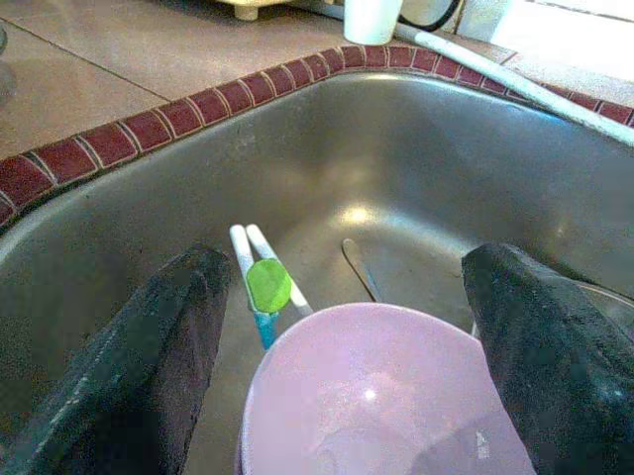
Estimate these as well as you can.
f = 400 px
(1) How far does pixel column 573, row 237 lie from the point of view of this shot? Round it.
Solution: roughly 29 centimetres
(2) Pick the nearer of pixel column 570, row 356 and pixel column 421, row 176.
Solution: pixel column 570, row 356
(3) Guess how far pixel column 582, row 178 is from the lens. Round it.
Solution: roughly 26 centimetres
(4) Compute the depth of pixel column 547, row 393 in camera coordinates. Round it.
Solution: roughly 7 centimetres
